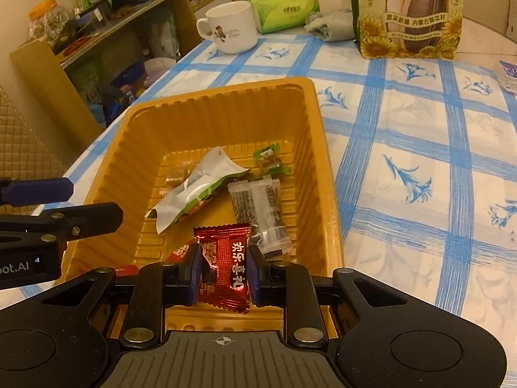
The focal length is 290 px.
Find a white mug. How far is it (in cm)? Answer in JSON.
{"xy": [232, 26], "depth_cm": 44.2}
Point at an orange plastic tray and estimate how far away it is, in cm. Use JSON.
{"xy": [153, 130], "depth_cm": 33.7}
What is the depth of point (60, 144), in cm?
108.4
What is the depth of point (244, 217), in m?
0.242
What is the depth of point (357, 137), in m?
0.293
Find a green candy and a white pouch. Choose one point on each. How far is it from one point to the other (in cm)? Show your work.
Green candy: pixel (270, 161), depth ≈ 28.4 cm
White pouch: pixel (193, 189), depth ≈ 27.3 cm
Gap in the image plane ≈ 7.9 cm
Depth gap = 28.4 − 27.3 = 1.1 cm
Distance = √(gap in the image plane² + depth gap²) = √(7.9² + 1.1²) = 8.0 cm
